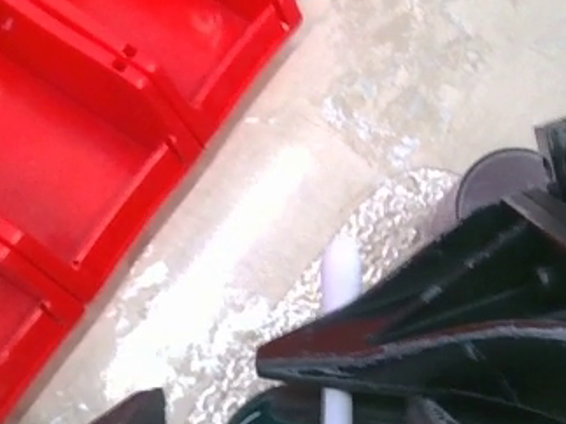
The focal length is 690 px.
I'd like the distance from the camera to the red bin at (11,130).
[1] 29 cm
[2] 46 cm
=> 2
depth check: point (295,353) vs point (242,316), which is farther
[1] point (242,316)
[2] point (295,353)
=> 1
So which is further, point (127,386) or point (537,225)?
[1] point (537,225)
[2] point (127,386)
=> 2
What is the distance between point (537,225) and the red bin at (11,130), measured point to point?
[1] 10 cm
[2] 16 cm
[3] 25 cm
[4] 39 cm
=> 4
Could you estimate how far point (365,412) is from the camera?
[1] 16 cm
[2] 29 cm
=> 1
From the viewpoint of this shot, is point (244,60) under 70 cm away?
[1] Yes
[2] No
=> 1
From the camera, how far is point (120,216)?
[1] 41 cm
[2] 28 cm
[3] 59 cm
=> 1
